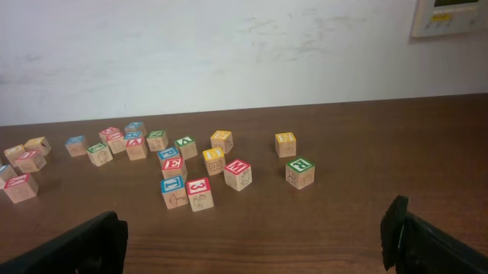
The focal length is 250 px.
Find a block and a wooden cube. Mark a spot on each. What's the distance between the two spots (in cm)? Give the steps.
Block: at (199, 191), depth ~ 32.8 cm
Wooden cube: at (300, 167), depth ~ 34.7 cm
Gap across the image ~ 14.2 cm
Depth gap = 34.7 - 32.8 = 1.9 cm
Total distance = sqrt(gap across the image**2 + depth gap**2) = sqrt(14.2**2 + 1.9**2) = 14.3 cm
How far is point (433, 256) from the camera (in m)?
0.068
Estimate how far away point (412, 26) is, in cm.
51.7
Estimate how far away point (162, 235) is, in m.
0.306
